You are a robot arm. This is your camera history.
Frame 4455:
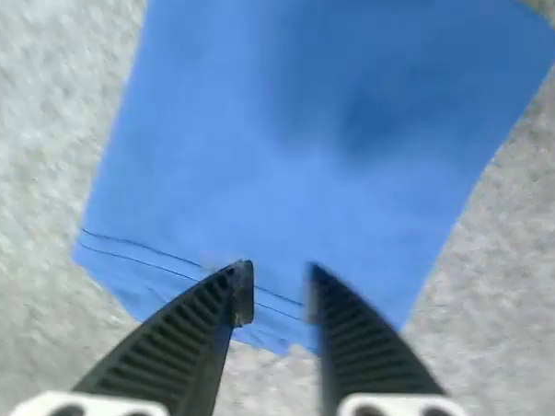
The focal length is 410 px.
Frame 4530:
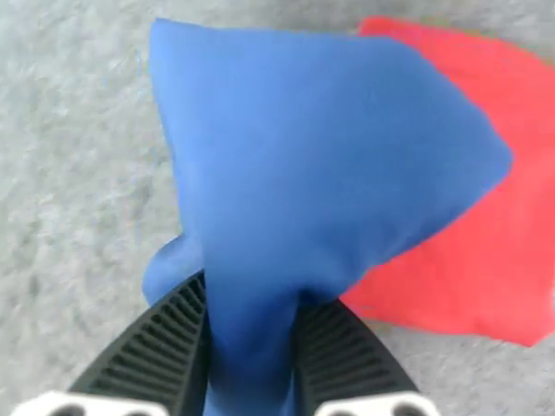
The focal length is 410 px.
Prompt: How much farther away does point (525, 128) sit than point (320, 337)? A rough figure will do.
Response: 162 mm

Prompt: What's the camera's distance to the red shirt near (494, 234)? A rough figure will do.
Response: 264 mm

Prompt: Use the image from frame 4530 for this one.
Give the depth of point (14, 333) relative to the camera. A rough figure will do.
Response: 287 mm

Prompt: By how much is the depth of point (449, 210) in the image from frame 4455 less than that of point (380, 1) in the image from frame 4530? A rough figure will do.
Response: 105 mm

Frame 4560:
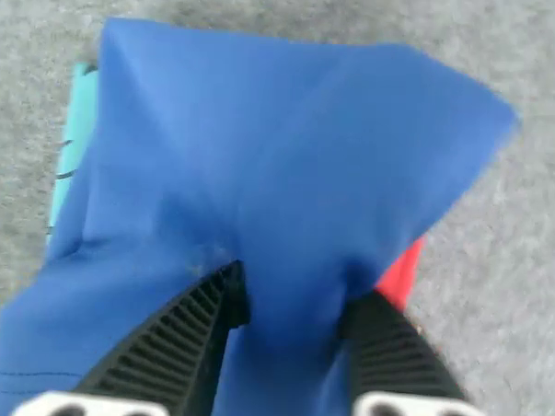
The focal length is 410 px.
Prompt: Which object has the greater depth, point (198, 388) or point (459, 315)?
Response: Point (459, 315)

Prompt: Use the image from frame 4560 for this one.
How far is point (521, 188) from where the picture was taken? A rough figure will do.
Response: 246 mm

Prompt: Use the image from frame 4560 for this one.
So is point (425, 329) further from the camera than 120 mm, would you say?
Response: Yes

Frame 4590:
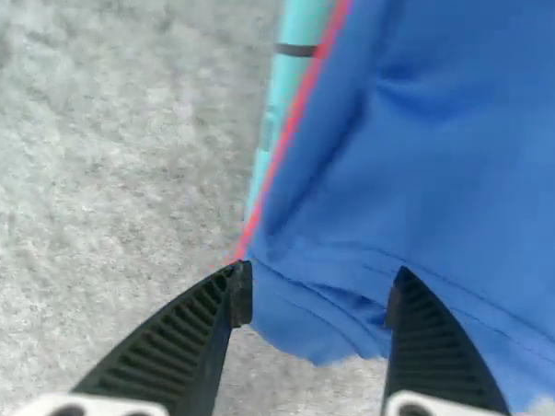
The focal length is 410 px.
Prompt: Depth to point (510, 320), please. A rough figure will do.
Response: 153 mm

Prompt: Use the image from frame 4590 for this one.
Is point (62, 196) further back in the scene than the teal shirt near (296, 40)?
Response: Yes

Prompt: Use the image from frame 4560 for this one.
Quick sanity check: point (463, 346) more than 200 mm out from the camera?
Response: Yes

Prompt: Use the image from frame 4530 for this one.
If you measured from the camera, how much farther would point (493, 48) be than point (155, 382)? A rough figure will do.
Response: 188 mm

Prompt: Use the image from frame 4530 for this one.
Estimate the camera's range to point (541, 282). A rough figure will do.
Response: 268 mm

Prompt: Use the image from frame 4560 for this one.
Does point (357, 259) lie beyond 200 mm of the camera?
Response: No

